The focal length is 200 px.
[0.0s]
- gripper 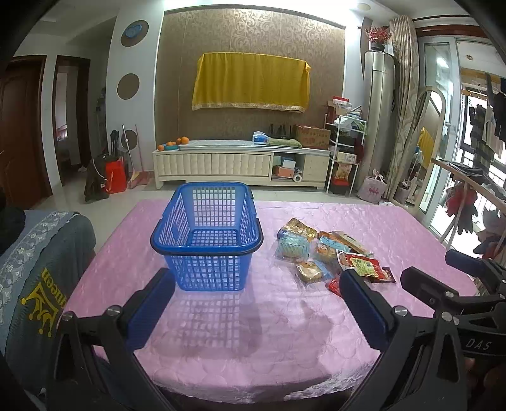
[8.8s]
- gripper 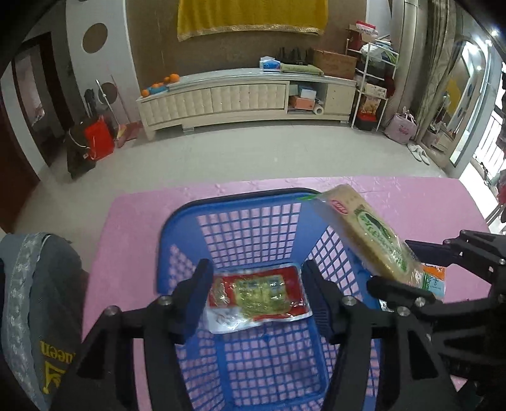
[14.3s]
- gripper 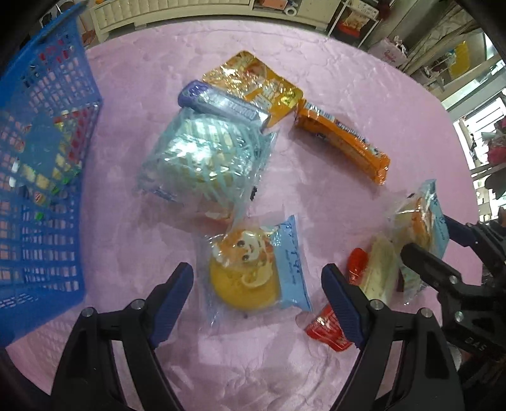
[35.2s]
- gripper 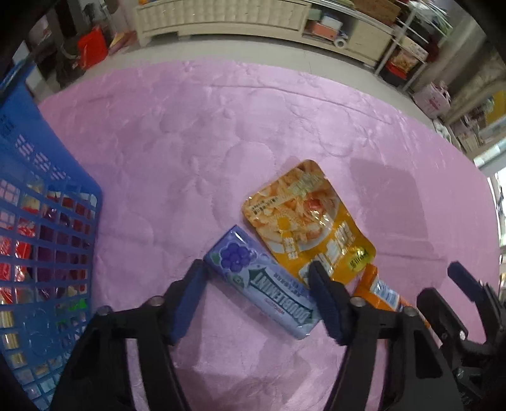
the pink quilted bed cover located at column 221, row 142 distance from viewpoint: 15cm
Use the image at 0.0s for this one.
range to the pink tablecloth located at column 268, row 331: 28cm
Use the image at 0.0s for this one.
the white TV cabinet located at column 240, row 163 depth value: 176cm
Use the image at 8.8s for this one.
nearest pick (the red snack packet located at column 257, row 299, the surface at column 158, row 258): the surface at column 158, row 258
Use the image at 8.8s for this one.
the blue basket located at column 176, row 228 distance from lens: 18cm
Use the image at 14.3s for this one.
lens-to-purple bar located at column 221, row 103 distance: 14cm
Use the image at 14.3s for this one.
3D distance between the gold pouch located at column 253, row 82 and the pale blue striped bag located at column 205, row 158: 11cm
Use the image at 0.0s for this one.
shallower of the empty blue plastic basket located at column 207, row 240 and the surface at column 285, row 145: the empty blue plastic basket located at column 207, row 240
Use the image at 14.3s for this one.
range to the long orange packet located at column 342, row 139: 15cm
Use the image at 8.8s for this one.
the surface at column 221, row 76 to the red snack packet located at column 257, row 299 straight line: 137cm
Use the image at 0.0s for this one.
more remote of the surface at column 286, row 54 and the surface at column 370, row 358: the surface at column 286, row 54
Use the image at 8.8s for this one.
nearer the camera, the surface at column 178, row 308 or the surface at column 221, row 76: the surface at column 178, row 308
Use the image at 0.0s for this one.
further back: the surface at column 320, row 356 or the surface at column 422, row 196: the surface at column 422, row 196
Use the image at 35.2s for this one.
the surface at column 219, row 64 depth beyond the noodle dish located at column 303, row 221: 5cm
